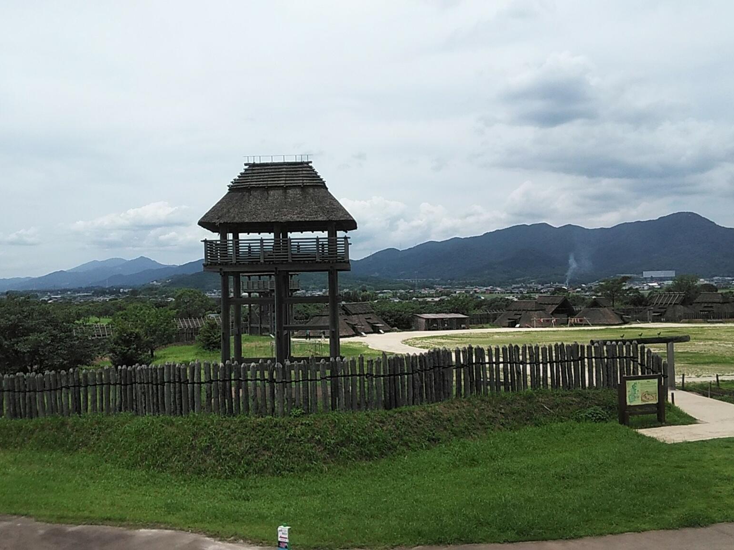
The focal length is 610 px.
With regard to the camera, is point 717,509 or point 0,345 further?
point 0,345

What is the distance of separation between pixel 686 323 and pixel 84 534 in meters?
70.5

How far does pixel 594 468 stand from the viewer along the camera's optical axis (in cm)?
1131

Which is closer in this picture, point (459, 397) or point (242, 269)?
point (459, 397)

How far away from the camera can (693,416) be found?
1642 centimetres

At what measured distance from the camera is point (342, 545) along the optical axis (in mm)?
8431

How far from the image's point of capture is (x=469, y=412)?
14.7 metres

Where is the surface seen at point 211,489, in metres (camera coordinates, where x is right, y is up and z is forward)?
(-2.85, -3.93, 11.09)

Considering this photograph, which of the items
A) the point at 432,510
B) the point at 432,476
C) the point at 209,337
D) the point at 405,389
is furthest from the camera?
the point at 209,337

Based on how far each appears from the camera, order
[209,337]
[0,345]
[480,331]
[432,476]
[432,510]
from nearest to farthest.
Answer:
[432,510], [432,476], [0,345], [209,337], [480,331]

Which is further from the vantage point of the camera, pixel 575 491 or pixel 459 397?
pixel 459 397

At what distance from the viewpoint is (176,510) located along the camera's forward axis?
386 inches

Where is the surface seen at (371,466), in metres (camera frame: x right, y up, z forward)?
(0.08, -3.80, 12.18)

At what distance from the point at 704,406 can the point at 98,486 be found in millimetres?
16088

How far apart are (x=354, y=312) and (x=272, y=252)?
129ft

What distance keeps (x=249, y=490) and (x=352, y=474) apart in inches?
79.2

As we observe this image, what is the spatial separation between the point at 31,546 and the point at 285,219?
502 inches

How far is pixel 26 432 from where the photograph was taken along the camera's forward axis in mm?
13628

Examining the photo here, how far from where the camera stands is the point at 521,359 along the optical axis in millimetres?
16453

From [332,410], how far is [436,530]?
5456 mm

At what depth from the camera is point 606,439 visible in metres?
13.6

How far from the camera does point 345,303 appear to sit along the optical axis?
6063 cm

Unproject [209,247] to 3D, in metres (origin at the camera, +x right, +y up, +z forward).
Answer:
(-5.14, 0.89, 19.67)
